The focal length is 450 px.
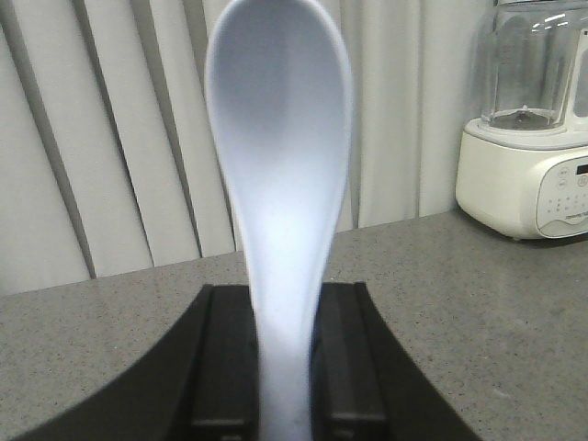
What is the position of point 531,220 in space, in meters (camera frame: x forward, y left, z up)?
(0.707, -0.386, -0.030)

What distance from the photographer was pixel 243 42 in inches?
4.49

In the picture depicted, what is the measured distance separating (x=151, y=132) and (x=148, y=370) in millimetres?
654

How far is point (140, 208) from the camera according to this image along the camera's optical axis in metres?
0.734

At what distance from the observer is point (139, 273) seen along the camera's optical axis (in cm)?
77.2

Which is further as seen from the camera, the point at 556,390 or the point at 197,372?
the point at 556,390

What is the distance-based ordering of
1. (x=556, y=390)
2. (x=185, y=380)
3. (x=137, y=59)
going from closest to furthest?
(x=185, y=380), (x=556, y=390), (x=137, y=59)

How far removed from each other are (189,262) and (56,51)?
38.1 centimetres

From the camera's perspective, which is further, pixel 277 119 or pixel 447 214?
pixel 447 214

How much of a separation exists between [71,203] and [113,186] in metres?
0.075

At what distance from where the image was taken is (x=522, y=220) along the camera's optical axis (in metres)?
0.715

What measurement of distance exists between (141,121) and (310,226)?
2.034 feet

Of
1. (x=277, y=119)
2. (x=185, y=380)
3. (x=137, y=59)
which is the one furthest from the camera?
(x=137, y=59)

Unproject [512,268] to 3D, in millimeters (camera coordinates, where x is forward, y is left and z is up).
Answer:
(694, -350, -102)

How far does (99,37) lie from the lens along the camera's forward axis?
2.048ft

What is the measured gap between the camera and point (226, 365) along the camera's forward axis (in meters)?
0.085

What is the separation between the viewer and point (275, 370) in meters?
0.095

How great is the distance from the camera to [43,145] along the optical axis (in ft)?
2.258

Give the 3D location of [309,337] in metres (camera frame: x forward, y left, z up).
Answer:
(0.101, -0.006, -0.030)

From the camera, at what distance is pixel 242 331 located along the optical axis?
9.8 cm

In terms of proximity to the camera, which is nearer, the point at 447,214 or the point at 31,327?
the point at 31,327

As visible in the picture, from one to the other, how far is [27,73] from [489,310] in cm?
71.6

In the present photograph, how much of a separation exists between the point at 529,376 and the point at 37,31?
0.740 metres
